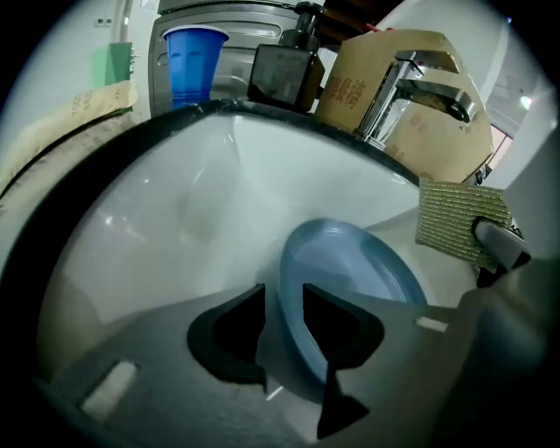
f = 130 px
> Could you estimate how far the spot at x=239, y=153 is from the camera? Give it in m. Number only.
0.148
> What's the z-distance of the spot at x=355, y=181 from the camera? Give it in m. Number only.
0.180
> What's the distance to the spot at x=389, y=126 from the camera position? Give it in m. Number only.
0.149
